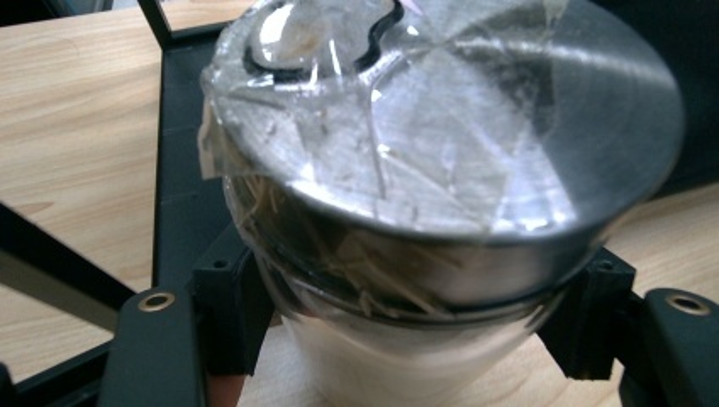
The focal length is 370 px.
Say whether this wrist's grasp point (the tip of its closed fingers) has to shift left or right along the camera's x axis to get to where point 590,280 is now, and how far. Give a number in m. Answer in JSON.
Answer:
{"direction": "right", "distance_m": 0.035}

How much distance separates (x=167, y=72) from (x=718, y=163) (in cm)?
30.8

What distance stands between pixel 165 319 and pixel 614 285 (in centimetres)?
8.2

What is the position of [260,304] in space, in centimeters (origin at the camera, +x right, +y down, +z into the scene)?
(-2.1, 2.1, 7.9)

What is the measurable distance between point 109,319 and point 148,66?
21.0 cm

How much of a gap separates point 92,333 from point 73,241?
2.00 inches

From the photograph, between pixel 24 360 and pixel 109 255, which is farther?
pixel 109 255

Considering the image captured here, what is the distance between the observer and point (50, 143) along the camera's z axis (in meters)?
0.21

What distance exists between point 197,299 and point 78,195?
170 millimetres

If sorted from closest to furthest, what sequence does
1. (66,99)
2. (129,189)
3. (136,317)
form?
1. (136,317)
2. (129,189)
3. (66,99)

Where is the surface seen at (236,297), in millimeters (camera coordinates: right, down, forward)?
(-23, 17, 68)

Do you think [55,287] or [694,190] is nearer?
[55,287]

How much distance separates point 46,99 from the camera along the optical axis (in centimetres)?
23.5

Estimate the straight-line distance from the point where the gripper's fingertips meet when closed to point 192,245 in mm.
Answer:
93

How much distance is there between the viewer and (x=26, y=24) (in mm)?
287

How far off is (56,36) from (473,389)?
0.36 m

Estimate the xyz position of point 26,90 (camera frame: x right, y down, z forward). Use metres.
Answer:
(-0.219, -0.074, 0.240)

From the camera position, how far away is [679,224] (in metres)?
0.18

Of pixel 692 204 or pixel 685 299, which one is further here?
pixel 692 204

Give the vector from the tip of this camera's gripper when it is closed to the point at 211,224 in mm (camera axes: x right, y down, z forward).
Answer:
(-76, 2, 50)

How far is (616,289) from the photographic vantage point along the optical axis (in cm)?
7.0

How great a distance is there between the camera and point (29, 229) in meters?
0.08

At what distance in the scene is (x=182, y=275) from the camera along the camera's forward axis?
148 millimetres

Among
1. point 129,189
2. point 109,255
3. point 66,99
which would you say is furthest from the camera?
point 66,99

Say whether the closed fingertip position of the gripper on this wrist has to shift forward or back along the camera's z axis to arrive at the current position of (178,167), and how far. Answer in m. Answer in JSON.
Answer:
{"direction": "forward", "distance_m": 0.069}

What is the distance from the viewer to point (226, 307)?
0.225 feet

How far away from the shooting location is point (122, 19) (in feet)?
0.95
